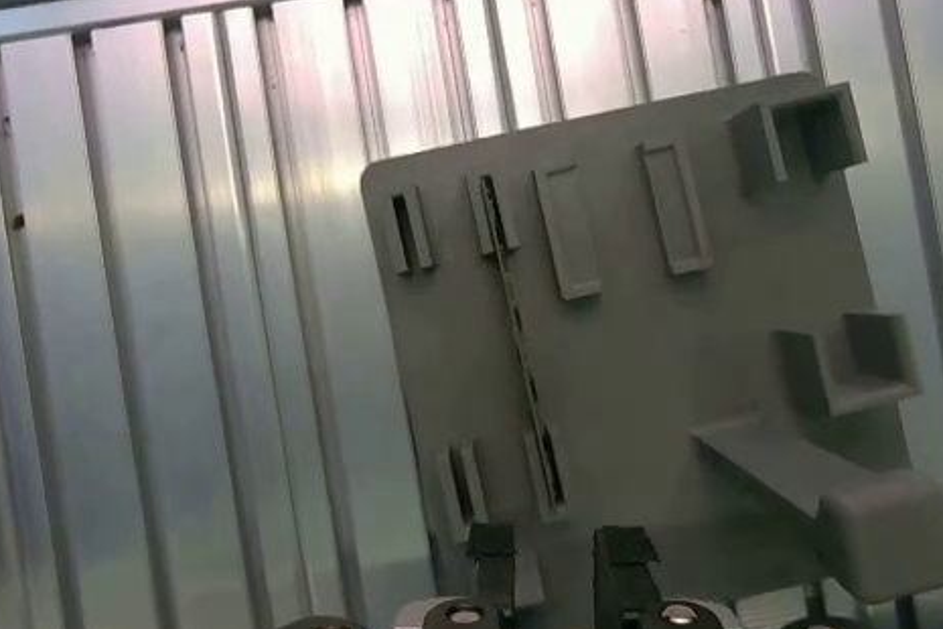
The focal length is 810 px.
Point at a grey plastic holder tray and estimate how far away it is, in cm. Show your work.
Pixel: (696, 376)
Endpoints: (412, 425), (905, 323)
Size in the image = √((905 − 412)² + (425 − 323)²) = 503 px
Real size ≈ 20.2 cm
Distance from the camera = focal length × real size ÷ size in the image = 810 × 20.2 ÷ 503 = 32.5 cm
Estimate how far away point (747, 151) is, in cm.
33.3
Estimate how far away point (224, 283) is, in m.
0.348
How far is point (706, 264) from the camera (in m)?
0.335
